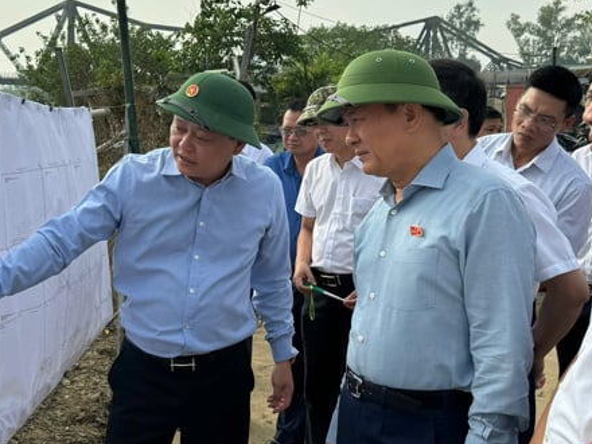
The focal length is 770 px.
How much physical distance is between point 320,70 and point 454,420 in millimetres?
15893

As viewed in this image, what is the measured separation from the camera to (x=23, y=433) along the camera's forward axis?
14.4 ft

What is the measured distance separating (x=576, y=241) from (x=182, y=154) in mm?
2197

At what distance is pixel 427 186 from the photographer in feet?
6.70

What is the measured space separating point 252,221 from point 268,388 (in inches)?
117

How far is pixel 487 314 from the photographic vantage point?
6.25ft

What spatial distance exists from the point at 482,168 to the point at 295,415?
2.84 metres

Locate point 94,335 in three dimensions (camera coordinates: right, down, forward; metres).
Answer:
(-1.37, 0.77, 5.16)

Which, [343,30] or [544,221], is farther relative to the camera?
[343,30]

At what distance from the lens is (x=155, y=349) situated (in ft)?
8.32

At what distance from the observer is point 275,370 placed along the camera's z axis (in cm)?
300

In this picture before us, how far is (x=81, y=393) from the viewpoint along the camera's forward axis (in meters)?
5.07

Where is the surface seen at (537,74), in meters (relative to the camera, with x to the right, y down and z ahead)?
(1.10, -0.68, 3.58)

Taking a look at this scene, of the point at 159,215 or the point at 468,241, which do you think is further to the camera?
the point at 159,215

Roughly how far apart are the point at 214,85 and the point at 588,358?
1.43m

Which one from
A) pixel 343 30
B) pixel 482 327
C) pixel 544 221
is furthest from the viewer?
pixel 343 30

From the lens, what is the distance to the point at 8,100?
3.34 metres

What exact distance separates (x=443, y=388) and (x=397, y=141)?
25.4 inches

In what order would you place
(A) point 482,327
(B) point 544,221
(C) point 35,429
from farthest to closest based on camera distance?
(C) point 35,429
(B) point 544,221
(A) point 482,327

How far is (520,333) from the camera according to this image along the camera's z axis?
1.88 m

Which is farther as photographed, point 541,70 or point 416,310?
point 541,70

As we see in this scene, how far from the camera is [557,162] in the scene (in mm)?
3791

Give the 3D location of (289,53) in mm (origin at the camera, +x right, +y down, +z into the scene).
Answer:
(-142, -3637, 16516)
